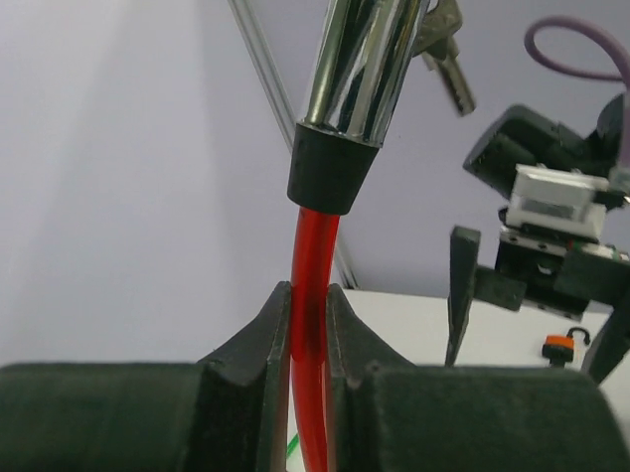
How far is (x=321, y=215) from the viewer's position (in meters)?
0.11

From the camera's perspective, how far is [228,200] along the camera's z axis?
763mm

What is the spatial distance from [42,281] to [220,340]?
332 millimetres

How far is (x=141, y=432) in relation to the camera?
3.1 centimetres

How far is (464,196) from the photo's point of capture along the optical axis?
773 mm

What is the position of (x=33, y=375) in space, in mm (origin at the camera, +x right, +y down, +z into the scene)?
(-25, 12, 34)

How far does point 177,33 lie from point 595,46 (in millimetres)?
643

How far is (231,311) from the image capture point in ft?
2.53

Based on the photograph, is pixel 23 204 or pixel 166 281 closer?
pixel 23 204

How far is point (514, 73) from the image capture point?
602 mm

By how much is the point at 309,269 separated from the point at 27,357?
557 mm

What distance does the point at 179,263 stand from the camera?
2.219 feet

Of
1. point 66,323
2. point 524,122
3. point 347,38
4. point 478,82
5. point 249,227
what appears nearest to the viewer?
point 347,38

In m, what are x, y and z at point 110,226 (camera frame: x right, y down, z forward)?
(-0.307, -0.015, 0.580)

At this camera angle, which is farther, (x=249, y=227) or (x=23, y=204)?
(x=249, y=227)

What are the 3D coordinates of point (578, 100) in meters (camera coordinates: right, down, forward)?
(0.398, -0.204, 0.577)

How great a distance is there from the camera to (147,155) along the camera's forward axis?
0.63m

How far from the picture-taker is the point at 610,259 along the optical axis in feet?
0.82

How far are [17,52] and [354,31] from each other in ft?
1.88

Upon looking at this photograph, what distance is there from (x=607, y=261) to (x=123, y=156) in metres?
0.61

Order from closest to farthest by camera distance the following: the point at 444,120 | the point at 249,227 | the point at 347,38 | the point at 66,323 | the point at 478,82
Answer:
the point at 347,38 → the point at 66,323 → the point at 478,82 → the point at 444,120 → the point at 249,227

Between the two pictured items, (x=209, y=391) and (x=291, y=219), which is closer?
(x=209, y=391)

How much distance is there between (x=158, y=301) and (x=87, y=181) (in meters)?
0.22
